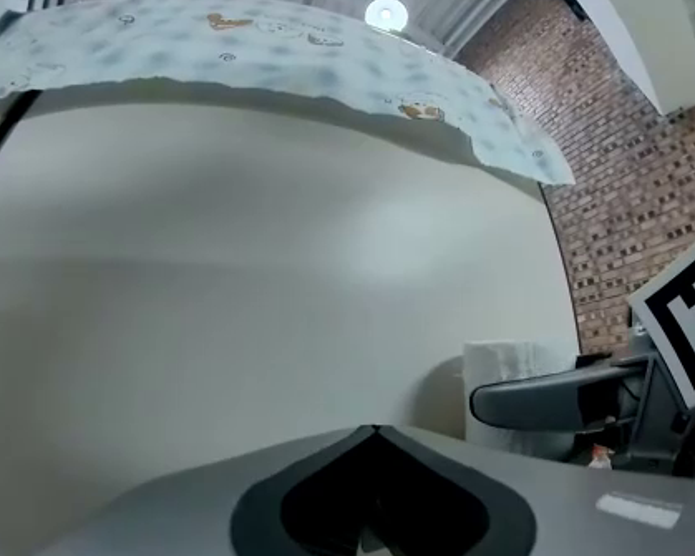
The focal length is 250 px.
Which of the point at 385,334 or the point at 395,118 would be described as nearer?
the point at 385,334

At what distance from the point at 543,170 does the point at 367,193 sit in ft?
1.314

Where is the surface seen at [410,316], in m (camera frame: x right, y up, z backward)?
(0.059, -0.035, -0.226)

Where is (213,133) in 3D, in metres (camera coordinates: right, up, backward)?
(-0.139, 0.150, -0.232)

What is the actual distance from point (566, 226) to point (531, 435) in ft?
7.899

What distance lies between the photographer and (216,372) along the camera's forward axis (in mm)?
165

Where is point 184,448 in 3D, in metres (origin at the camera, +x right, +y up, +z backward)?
(-0.118, -0.115, -0.138)

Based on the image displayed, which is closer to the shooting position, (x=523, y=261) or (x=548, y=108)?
(x=523, y=261)

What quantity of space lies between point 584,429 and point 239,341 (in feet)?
0.754

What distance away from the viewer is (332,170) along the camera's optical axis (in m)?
0.258

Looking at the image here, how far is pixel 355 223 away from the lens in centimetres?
24.3

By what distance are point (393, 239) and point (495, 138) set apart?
1.127 feet

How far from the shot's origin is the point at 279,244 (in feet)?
0.699

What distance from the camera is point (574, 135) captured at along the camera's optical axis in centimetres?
166.9

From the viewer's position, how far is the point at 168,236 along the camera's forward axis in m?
0.187

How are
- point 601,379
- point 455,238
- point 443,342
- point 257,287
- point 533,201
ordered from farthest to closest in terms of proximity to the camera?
1. point 533,201
2. point 455,238
3. point 443,342
4. point 257,287
5. point 601,379

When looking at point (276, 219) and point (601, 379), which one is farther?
point (276, 219)

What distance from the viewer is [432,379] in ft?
0.688

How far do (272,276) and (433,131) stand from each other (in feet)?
0.969

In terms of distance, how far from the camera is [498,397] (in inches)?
5.12

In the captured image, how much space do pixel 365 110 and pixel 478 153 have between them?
0.197m

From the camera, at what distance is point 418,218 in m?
0.272

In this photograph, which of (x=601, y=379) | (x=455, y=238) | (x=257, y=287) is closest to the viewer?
(x=601, y=379)
